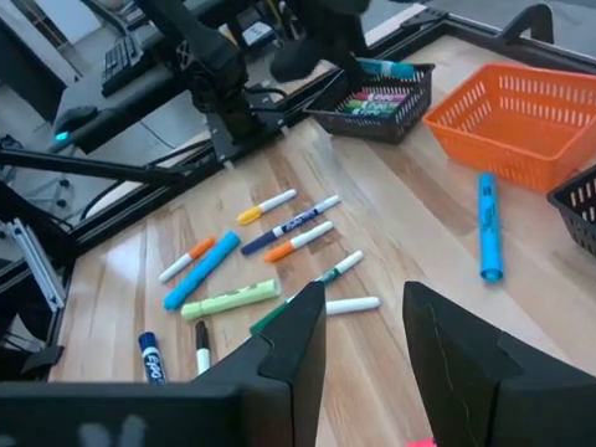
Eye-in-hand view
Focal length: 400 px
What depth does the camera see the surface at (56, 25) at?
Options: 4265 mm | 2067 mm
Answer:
4265 mm
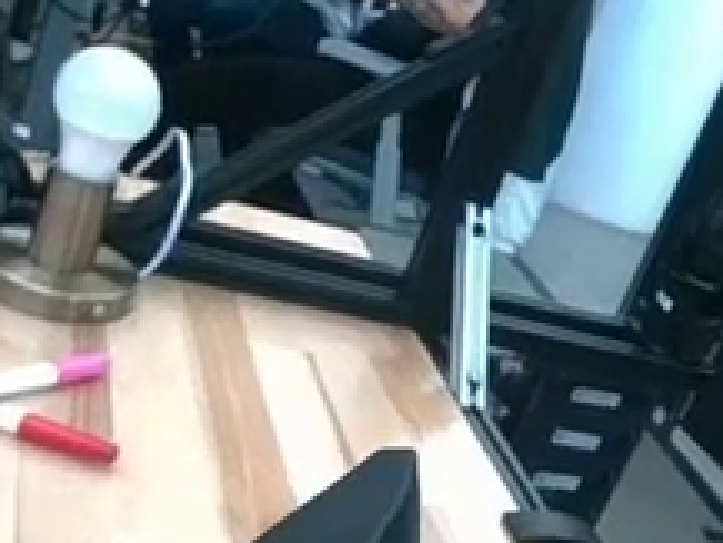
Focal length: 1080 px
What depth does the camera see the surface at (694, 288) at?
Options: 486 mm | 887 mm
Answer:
887 mm
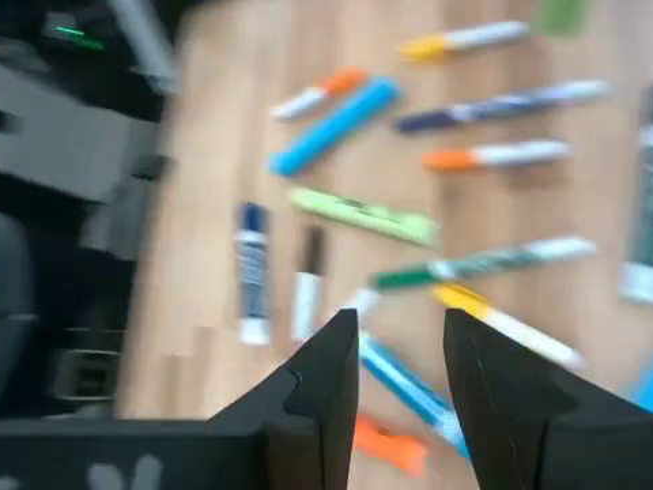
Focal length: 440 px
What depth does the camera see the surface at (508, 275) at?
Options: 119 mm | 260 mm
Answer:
260 mm
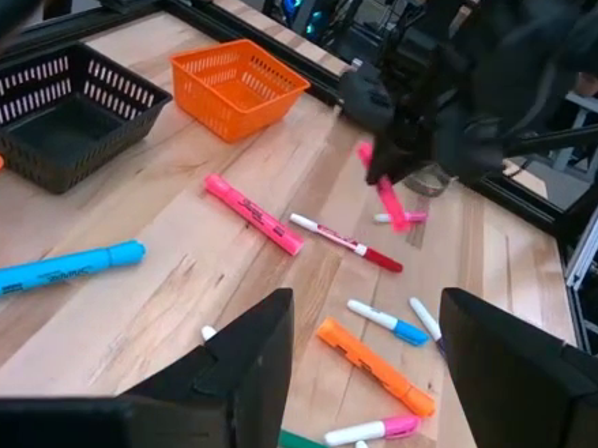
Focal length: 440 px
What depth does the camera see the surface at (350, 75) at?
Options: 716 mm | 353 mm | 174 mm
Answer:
716 mm
